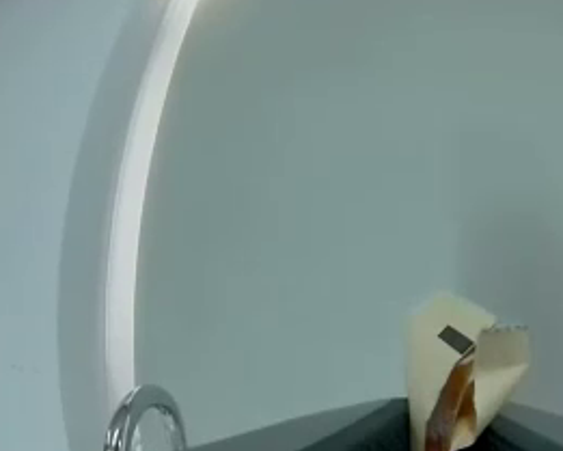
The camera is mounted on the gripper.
A string stretched from pixel <300, 350> to pixel <229, 257> would measure 227 mm.
In the comparison between pixel <268, 5> and pixel <507, 249>, the closer to the camera is pixel <507, 249>.
From pixel <311, 296> to pixel <507, 249> it is 394 mm.
Pixel <449, 171> sits 589 mm from the camera.
The depth of pixel <311, 296> is 613 mm.
Between pixel <216, 61> and pixel <229, 257>, the nearer to the camera turns out to be pixel <229, 257>.
